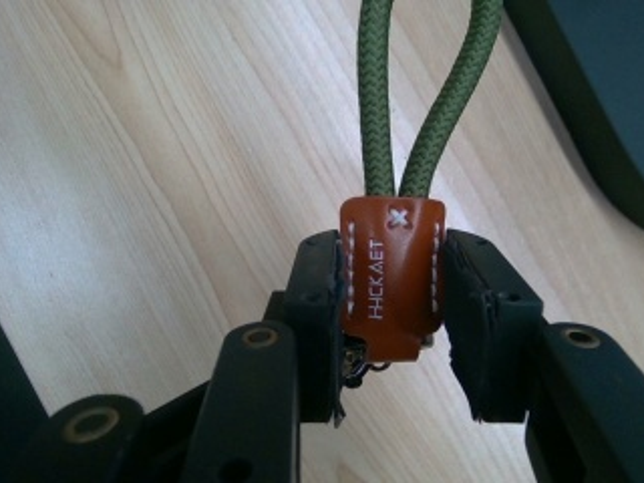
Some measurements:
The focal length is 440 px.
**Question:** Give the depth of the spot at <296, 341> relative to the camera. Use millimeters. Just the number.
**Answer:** 75

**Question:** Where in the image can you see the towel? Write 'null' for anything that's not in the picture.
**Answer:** null

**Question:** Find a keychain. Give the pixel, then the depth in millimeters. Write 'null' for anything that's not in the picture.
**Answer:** <387, 280>, 94 millimetres

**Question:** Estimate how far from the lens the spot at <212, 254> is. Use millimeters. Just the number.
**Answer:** 208

